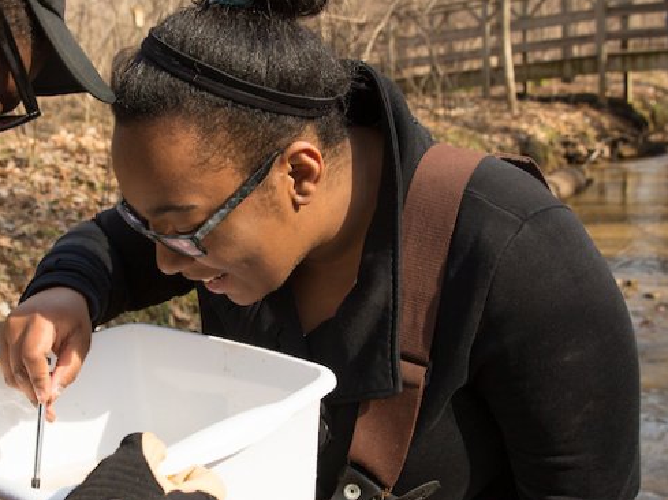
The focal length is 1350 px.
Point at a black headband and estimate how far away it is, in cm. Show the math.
Position in the image: (231, 82)
Edges: (140, 51), (328, 114)
Span in pixels = sqrt((328 - 140)^2 + (114 - 51)^2) = 198 px
Physical span: about 16.0 cm
Distance = focal length * physical span / span in pixels = 1350 * 16.0 / 198 = 109.1 cm
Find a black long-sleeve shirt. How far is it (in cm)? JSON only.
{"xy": [480, 402], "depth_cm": 111.0}
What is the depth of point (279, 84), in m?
1.087
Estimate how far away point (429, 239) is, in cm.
106.9
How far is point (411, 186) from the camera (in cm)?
109.1
